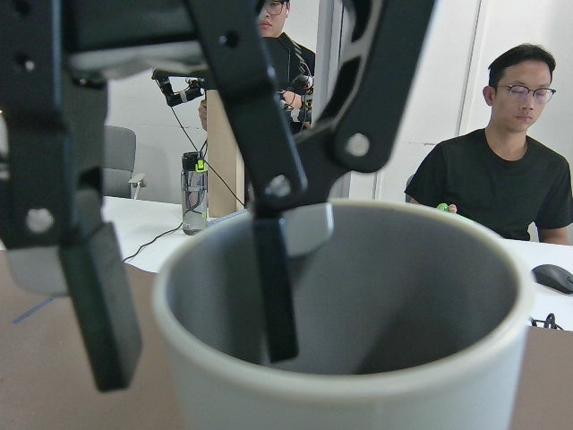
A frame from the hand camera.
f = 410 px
Q1. Between point (424, 241) and point (500, 83), which is at greater depth?
A1. point (500, 83)

Q2. Checking: how far is point (367, 215) from my camera right now in m?
A2. 0.14 m

Q3. What distance is point (497, 208) from the camera at in m?
A3. 1.37 m

Q4. Say which is nearer to the lens: point (439, 86) or point (551, 226).
A4. point (551, 226)

Q5. How far into the scene is point (23, 199), counting from the camera in m?
A5. 0.09 m

